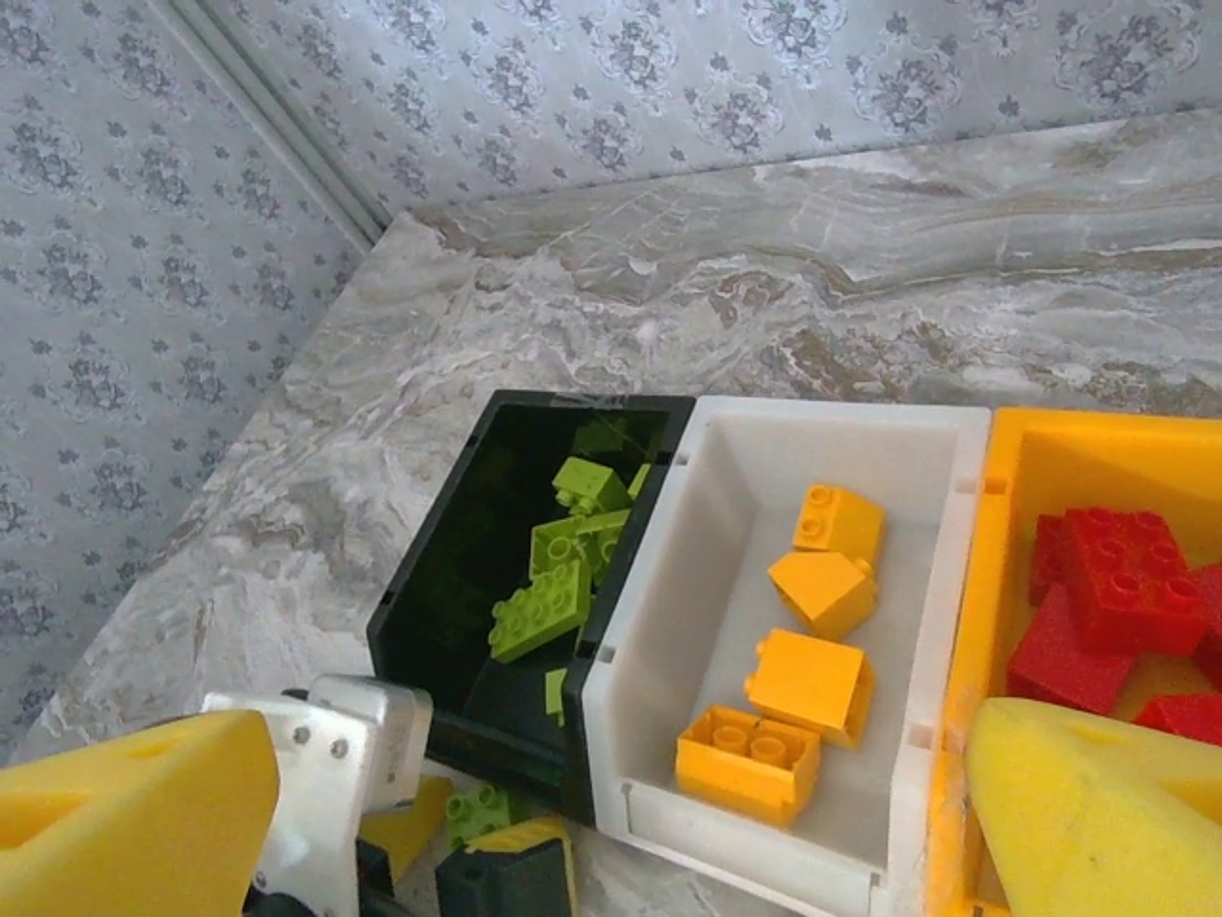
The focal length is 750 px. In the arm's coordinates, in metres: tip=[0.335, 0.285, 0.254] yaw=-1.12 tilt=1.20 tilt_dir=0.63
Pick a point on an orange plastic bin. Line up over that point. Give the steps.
Orange plastic bin: pixel (993, 574)
Where the gripper would land: below the picture
Error right in the picture ≈ 0.063 m
Error up in the picture ≈ 0.092 m
Picture right, in the arm's axes = (cos(yaw), sin(yaw)) = (cos(-1.12), sin(-1.12)) = (0.436, -0.900)
Picture up, in the arm's axes = (-sin(yaw), cos(yaw)) = (0.900, 0.436)
Move = error right × picture right + error up × picture up = 0.063 × (0.436, -0.900) + 0.092 × (0.900, 0.436) = (0.110, -0.017) m
New position = tip + move = (0.335, 0.285) + (0.110, -0.017) = (0.445, 0.268) m
Distance to move = √(0.110² + (-0.017)²) = 0.111 m
Already lined up (within 0.02 m)? 0.111 ≥ 0.02, so no
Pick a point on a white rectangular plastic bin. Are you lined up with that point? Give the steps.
White rectangular plastic bin: pixel (841, 425)
Where the gripper would land: below the picture
Error right in the picture ≈ 0.031 m
Error up in the picture ≈ 0.172 m
Picture right, in the arm's axes = (cos(yaw), sin(yaw)) = (cos(-1.12), sin(-1.12)) = (0.436, -0.900)
Picture up, in the arm's axes = (-sin(yaw), cos(yaw)) = (0.900, 0.436)
Move = error right × picture right + error up × picture up = 0.031 × (0.436, -0.900) + 0.172 × (0.900, 0.436) = (0.168, 0.047) m
New position = tip + move = (0.335, 0.285) + (0.168, 0.047) = (0.503, 0.332) m
Distance to move = √(0.168² + 0.047²) = 0.174 m
Lined up (within 0.02 m)? 0.174 ≥ 0.02, so no
